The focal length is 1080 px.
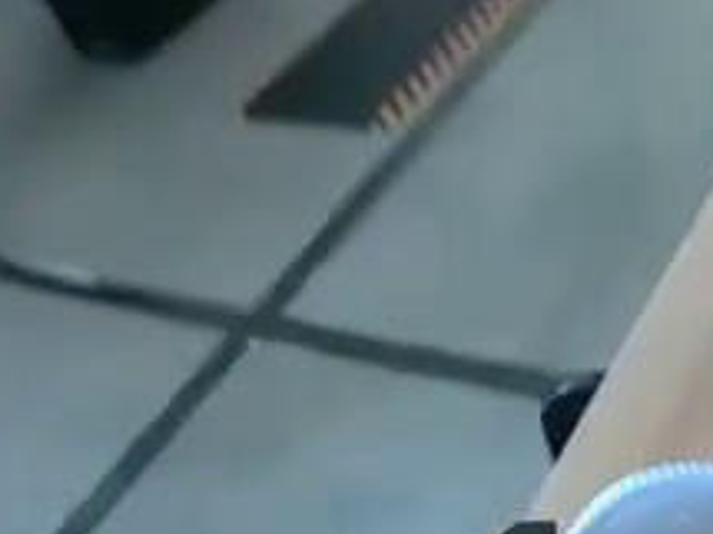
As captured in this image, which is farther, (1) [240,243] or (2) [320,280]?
(1) [240,243]

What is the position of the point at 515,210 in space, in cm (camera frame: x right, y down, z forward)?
(34.1, -12.1, 231.5)

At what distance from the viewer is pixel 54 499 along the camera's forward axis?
2.09 m

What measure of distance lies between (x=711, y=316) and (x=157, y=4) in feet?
10.86

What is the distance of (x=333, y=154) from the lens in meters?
2.76

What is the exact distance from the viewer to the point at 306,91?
3054 millimetres

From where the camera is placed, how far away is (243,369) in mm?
2200

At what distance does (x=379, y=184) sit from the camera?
2.58 meters

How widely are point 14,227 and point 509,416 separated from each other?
1596mm

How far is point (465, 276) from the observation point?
2193 mm

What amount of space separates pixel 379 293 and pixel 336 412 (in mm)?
337

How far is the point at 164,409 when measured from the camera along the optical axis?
7.186 feet

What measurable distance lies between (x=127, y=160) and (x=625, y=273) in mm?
1514

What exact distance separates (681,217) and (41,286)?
1483mm

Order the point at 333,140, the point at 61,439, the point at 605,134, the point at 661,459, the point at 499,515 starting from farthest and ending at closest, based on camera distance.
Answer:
the point at 333,140 > the point at 605,134 > the point at 61,439 > the point at 499,515 > the point at 661,459

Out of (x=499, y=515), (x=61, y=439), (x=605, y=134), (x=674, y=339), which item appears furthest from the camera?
(x=605, y=134)

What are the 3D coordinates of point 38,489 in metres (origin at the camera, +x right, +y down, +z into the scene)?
(-0.576, 0.417, 2.129)

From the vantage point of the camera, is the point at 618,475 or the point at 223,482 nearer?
the point at 618,475

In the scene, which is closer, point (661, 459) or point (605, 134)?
point (661, 459)

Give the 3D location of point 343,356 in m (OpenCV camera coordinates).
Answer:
(-0.020, 0.174, 2.122)

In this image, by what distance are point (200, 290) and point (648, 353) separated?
6.888 ft

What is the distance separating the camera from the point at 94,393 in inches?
90.80

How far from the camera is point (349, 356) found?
83.24 inches
